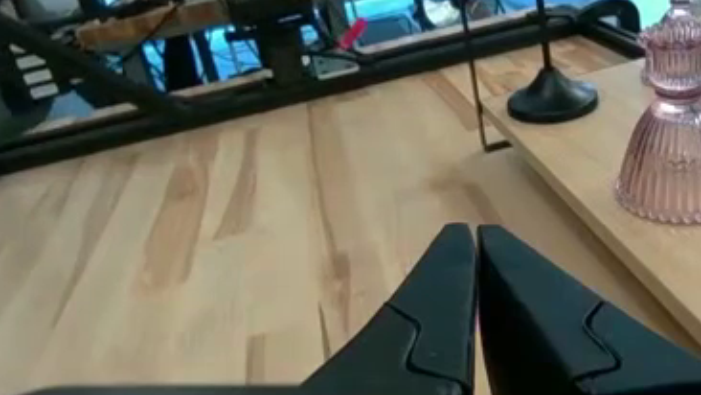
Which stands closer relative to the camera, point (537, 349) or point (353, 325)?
point (537, 349)

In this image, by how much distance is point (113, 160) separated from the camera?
28.13 inches

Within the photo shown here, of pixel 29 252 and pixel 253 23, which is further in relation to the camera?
pixel 253 23

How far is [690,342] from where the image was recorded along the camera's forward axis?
27.8 centimetres

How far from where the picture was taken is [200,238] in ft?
1.650

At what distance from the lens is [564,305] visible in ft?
0.240

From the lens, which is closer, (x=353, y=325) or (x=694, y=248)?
(x=694, y=248)

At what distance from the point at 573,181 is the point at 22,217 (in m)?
0.517

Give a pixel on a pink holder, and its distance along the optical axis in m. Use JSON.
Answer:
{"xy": [680, 125], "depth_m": 0.292}

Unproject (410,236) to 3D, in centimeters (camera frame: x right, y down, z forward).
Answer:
(4.2, 2.7, 43.0)

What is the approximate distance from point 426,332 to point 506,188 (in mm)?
402

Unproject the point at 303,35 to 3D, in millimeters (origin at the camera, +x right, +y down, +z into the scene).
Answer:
(-56, -198, 761)

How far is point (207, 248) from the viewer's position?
0.487 m

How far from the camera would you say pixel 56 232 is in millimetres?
578

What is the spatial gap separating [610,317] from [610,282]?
0.956 ft

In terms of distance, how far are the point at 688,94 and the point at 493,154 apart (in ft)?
0.748

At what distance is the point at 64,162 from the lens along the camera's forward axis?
2.446 ft

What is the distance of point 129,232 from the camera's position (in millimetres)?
543
